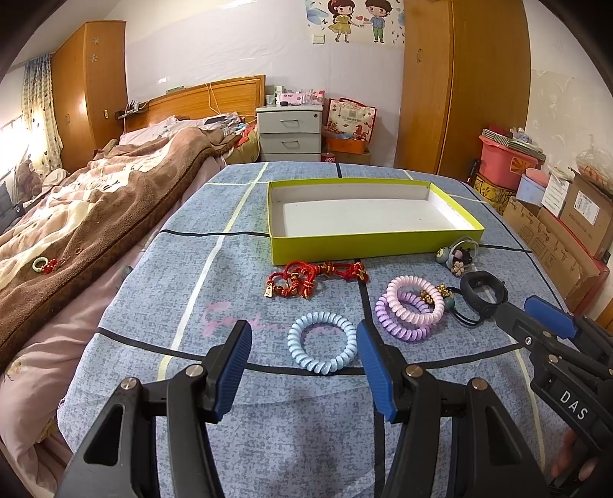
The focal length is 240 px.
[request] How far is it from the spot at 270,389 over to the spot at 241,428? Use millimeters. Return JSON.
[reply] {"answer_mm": 34}
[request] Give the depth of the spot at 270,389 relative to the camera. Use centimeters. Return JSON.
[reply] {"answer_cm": 13.9}
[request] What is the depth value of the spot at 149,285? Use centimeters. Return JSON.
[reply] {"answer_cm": 21.0}
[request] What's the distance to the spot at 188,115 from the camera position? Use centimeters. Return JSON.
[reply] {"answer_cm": 147.8}
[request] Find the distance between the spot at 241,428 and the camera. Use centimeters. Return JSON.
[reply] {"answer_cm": 12.0}
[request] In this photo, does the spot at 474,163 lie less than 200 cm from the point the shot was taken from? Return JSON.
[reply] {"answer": true}
